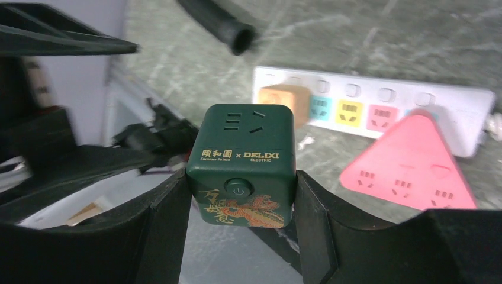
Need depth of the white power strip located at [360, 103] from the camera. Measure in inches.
13.4 inches
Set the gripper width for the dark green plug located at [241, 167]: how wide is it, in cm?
5.4 centimeters
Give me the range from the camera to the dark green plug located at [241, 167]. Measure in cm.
12.5 centimeters
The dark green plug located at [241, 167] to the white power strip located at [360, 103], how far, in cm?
26.8 centimeters
